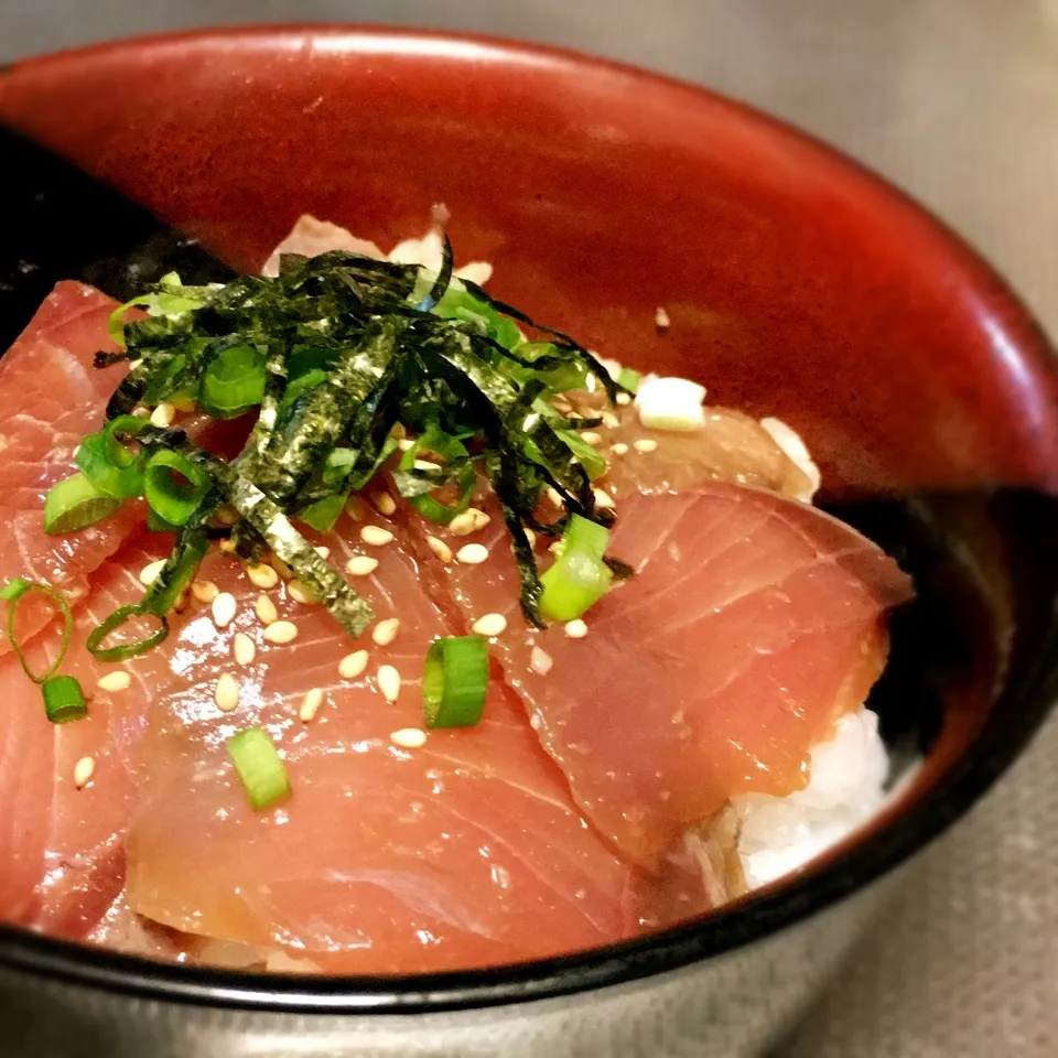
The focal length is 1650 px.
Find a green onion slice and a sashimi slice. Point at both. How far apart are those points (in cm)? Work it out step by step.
Green onion slice: pixel (576, 571), depth ≈ 15.6 cm
Sashimi slice: pixel (362, 802), depth ≈ 14.4 cm
Gap in the image plane ≈ 2.8 cm
Depth gap = 15.6 - 14.4 = 1.2 cm
Straight-line distance = √(gap in the image plane² + depth gap²) = √(2.8² + 1.2²) = 3.0 cm
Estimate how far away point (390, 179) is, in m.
0.196
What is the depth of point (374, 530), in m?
0.159
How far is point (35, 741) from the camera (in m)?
0.149
